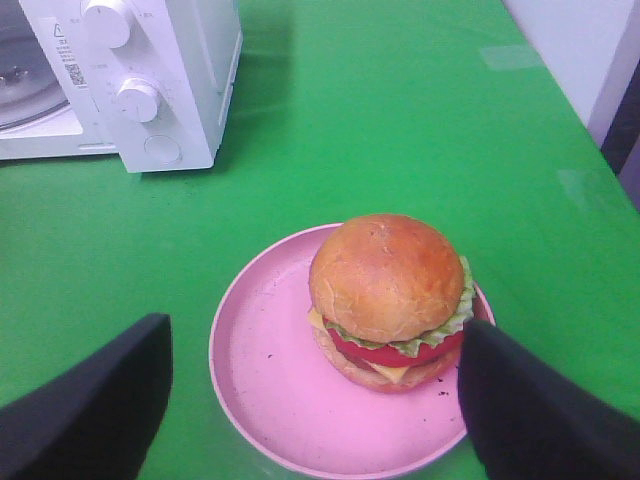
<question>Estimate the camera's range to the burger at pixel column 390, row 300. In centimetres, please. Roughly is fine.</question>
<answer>32cm.</answer>
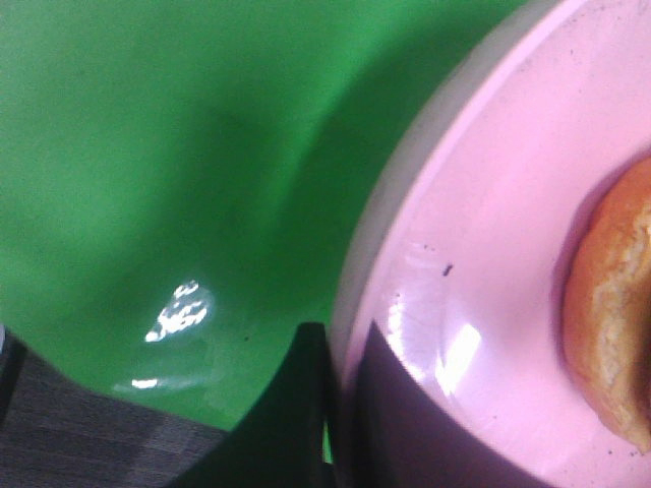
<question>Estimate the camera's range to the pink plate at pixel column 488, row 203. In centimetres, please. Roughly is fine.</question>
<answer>13cm.</answer>
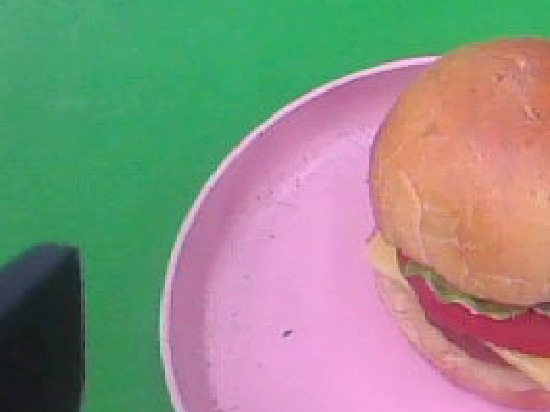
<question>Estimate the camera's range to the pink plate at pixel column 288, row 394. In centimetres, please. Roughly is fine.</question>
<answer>40cm.</answer>
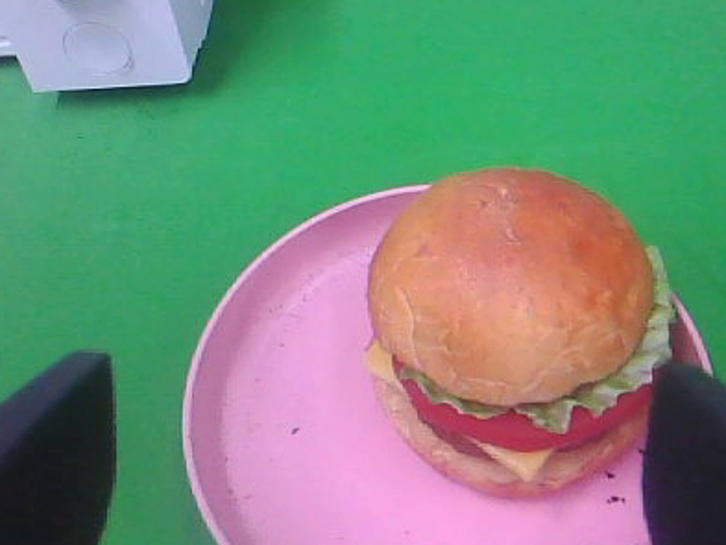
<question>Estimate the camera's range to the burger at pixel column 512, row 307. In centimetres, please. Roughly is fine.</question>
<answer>33cm.</answer>
